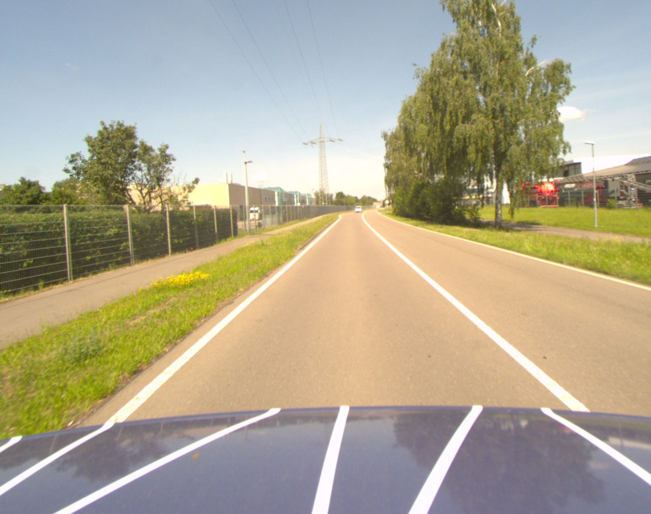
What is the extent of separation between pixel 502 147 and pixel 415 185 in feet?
68.8

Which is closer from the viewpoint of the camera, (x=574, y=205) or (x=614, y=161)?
(x=574, y=205)

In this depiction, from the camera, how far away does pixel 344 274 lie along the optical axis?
986 cm

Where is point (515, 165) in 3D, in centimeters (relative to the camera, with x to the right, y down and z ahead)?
(1001, -478, 1970)

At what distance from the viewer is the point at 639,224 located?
70.7 ft

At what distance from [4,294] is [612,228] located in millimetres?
26181

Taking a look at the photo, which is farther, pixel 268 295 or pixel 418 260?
pixel 418 260

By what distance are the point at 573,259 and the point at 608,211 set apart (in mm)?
27314

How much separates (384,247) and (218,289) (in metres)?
8.97

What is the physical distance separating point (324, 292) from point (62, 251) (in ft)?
24.6

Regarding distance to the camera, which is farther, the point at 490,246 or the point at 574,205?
the point at 574,205

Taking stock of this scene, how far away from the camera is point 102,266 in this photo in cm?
1230

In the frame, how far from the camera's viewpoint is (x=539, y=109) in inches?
798

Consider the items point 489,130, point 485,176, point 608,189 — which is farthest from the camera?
point 608,189

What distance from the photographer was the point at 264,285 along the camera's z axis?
899cm

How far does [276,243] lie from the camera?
54.6ft

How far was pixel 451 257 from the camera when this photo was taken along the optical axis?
12.2m

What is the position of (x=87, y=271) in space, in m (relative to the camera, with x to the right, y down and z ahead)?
(-6.82, 0.38, 11.83)

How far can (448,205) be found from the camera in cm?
2942

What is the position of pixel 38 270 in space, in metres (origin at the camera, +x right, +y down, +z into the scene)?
(-6.99, 0.27, 10.12)

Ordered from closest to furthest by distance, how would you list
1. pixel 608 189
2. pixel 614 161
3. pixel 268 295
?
pixel 268 295
pixel 608 189
pixel 614 161

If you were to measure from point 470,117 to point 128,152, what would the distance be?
1721cm

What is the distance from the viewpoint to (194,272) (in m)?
11.3
